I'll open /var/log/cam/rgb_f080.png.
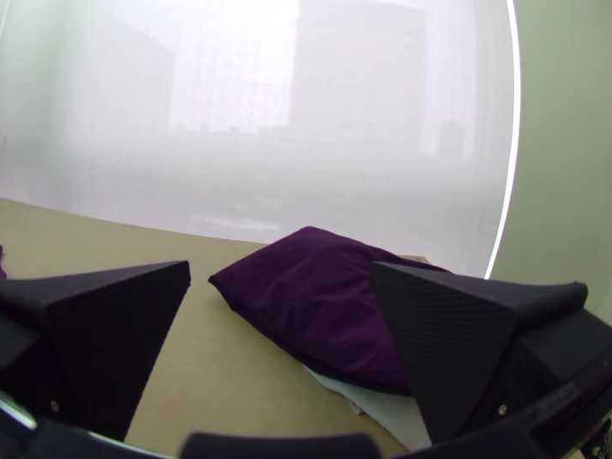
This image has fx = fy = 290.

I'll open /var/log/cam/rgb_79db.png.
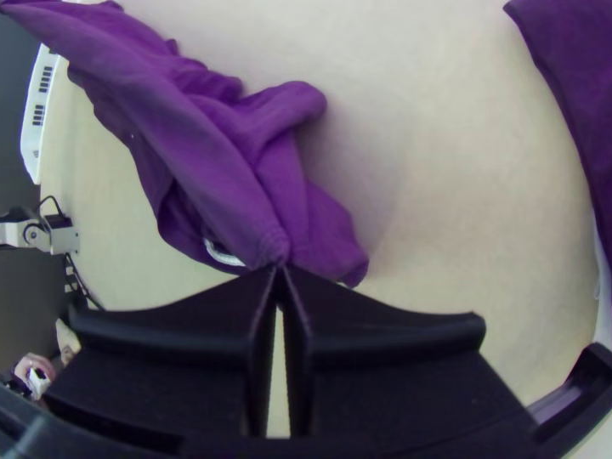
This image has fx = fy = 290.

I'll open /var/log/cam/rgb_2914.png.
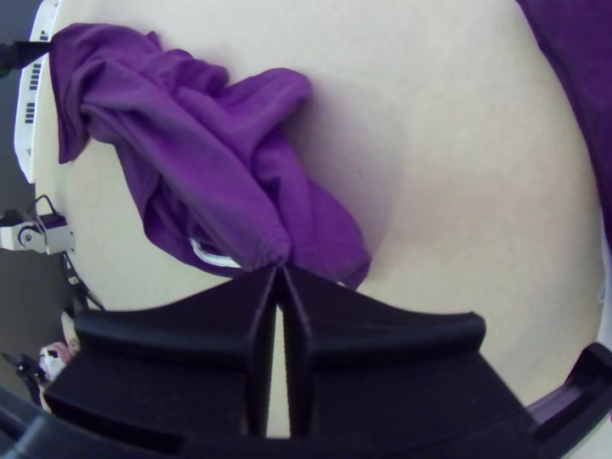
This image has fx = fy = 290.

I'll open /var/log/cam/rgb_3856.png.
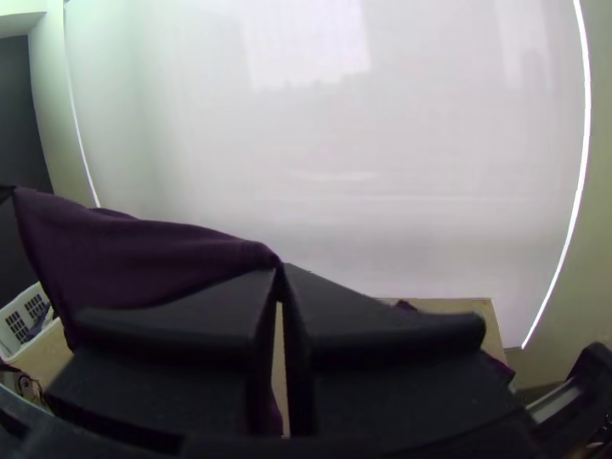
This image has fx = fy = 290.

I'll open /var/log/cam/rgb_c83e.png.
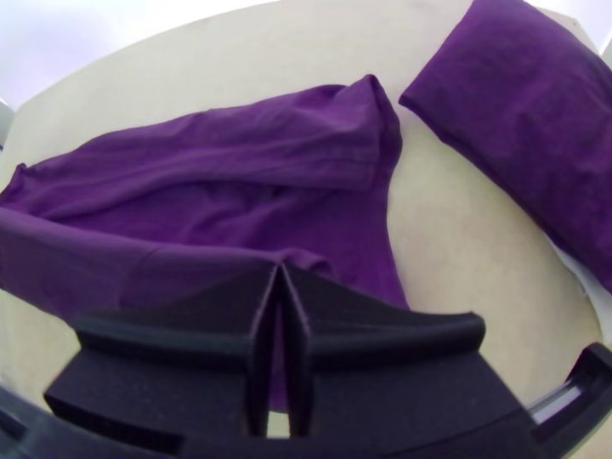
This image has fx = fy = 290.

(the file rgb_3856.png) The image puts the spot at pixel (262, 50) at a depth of 631mm.
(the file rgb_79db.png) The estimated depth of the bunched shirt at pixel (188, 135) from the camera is 170mm.
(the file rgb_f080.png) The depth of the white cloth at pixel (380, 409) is 196mm.
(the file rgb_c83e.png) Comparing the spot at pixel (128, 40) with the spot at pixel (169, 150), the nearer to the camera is the spot at pixel (169, 150).
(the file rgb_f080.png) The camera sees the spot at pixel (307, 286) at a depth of 295mm.
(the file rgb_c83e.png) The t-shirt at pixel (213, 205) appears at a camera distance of 229mm.
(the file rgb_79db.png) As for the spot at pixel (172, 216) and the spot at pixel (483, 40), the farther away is the spot at pixel (172, 216).
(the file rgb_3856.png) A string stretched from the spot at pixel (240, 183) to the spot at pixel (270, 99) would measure 267mm.
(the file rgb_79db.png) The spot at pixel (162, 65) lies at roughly 198mm from the camera.
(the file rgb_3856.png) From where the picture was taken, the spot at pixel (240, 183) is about 837mm away.
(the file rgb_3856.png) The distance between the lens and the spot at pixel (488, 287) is 773mm.
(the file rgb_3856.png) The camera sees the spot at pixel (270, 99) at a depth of 692mm.
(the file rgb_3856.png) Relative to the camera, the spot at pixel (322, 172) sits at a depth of 752mm.
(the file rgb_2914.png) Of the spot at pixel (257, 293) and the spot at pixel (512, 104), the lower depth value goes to the spot at pixel (257, 293).
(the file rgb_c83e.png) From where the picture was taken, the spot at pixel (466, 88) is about 179mm away.
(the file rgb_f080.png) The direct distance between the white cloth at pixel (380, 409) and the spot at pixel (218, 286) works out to 239mm.
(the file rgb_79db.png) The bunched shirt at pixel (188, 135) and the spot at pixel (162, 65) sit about 94mm from each other.
